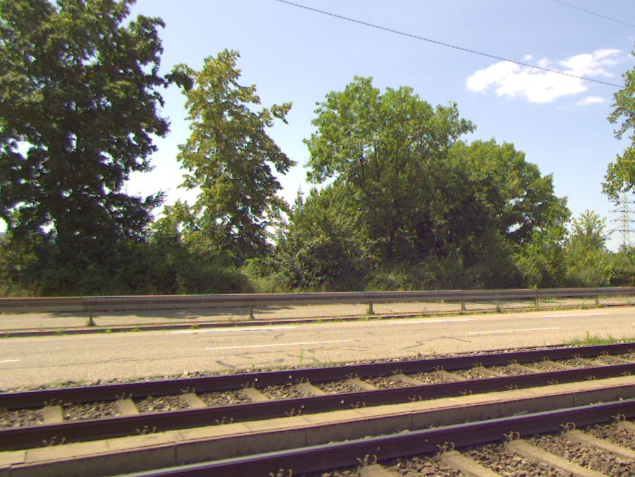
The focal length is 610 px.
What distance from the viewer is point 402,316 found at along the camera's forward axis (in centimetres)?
1821

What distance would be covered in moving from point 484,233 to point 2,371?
25.9 meters

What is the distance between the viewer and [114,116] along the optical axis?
2013 cm

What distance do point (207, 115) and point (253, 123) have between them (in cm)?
200

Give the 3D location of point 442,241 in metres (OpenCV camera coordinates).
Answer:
(6.66, 0.16, 31.77)

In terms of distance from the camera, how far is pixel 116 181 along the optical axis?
66.6 ft

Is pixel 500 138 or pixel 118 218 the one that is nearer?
pixel 118 218

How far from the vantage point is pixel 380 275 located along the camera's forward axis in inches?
960

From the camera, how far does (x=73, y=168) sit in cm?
1941

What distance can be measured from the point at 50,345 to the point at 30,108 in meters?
9.03

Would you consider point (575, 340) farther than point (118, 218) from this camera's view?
No

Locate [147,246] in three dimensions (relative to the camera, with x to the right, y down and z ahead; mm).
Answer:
(-5474, 285, 20802)

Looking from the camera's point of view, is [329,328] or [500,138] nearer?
[329,328]

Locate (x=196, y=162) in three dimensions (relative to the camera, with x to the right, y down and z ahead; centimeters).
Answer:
(-548, -337, 2918)

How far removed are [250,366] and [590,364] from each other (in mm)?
4438

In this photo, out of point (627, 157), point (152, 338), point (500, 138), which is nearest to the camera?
point (152, 338)

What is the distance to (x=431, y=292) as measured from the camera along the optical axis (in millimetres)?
20486

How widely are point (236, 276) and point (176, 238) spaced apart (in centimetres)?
323

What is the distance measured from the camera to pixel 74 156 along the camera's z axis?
19632mm

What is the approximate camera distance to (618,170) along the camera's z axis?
125 ft

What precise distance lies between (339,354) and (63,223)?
12.5 m

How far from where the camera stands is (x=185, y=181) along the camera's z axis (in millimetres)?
26883

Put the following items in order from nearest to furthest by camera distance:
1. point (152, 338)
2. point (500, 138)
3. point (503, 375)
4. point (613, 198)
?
point (503, 375) → point (152, 338) → point (613, 198) → point (500, 138)
